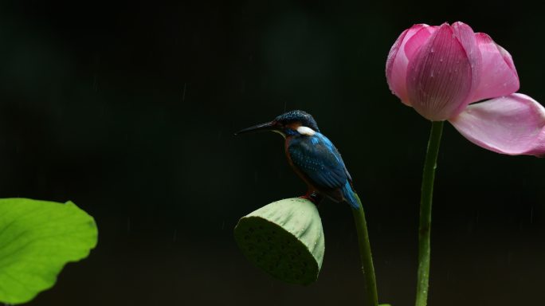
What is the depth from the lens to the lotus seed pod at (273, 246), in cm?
911.4
